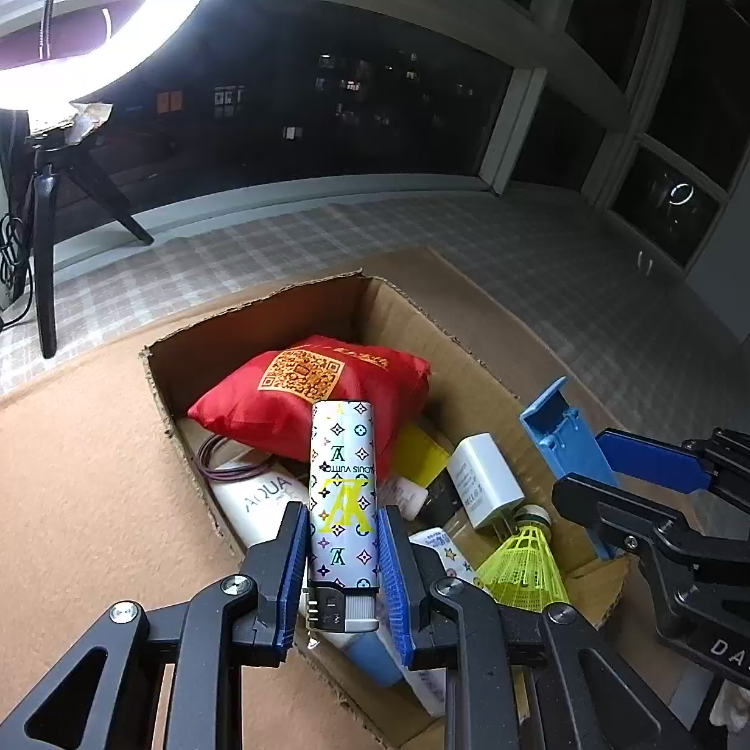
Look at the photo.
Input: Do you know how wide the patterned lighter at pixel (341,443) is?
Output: roughly 2.2 centimeters
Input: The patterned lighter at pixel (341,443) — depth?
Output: Estimated at 13.0 centimeters.
